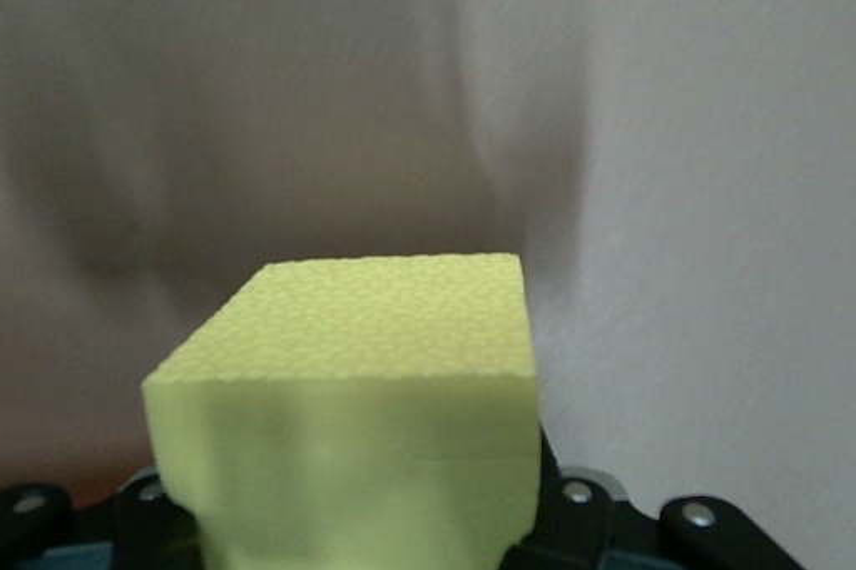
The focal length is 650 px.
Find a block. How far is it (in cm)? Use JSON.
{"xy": [345, 423], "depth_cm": 9.3}
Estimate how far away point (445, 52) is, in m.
0.151
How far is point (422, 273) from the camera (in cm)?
13.7
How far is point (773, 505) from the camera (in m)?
0.192
